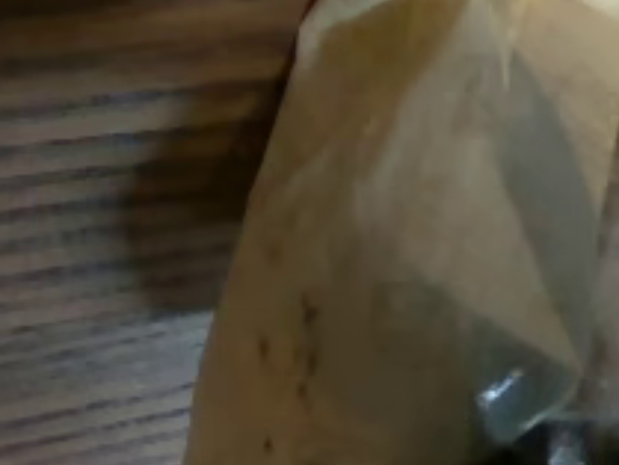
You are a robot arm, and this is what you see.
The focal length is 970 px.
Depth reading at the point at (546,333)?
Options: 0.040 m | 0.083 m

0.083 m

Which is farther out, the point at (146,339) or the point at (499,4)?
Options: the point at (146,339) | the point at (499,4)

the point at (146,339)

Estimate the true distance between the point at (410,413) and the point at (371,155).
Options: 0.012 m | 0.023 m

0.023 m

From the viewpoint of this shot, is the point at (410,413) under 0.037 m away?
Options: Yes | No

No

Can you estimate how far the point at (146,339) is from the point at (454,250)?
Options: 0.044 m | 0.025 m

0.044 m

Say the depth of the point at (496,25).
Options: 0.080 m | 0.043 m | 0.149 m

0.080 m

